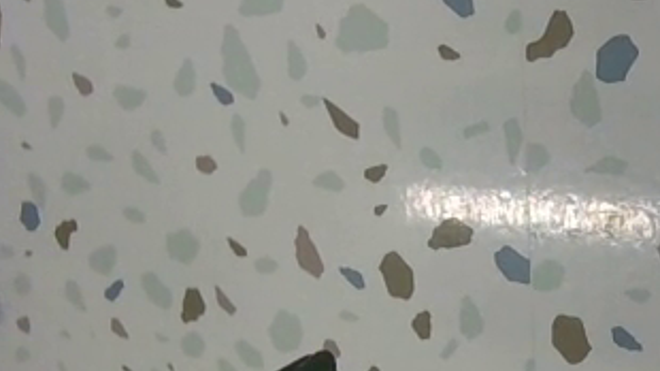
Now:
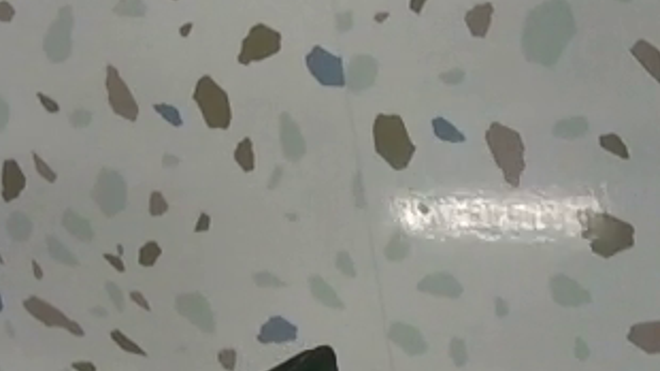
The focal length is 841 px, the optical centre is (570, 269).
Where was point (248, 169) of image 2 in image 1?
[423, 337]
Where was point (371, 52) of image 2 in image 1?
[560, 260]
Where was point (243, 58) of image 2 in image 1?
[433, 244]
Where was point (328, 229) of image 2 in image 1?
out of view
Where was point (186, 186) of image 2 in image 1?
[361, 341]
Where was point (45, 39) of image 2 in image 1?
[242, 194]
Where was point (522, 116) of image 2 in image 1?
out of view
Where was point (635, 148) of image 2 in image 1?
out of view
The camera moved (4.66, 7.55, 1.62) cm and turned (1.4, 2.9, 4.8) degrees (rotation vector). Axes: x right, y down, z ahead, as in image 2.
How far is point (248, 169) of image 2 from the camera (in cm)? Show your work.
In image 1: (423, 337)
Lens distortion: small
Without the rotation = (423, 337) rotated by (-1.4, -2.9, -4.8) degrees = (386, 373)
Parallax in y = 373 - 169 = 204 px
Pixels from centre = 373 - 269 = 104 px
Depth = (focal length * move down - pixels from centre * move ahead) / parallax = (841 * 7.55 - 104 * 1.62) / 204 = (6349.55 - 168.48) / 204 = 6181.07 / 204 = 30.3 cm
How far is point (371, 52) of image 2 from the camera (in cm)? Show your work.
In image 1: (560, 260)
Lens distortion: small
Without the rotation = (560, 260) rotated by (-1.4, -2.9, -4.8) degrees = (518, 283)
Parallax in y = 283 - 52 = 231 px
Pixels from centre = 283 - 269 = 14 px
Depth = (focal length * move down - pixels from centre * move ahead) / parallax = (841 * 7.55 - 14 * 1.62) / 231 = (6349.55 - 22.68) / 231 = 6326.87 / 231 = 27.4 cm
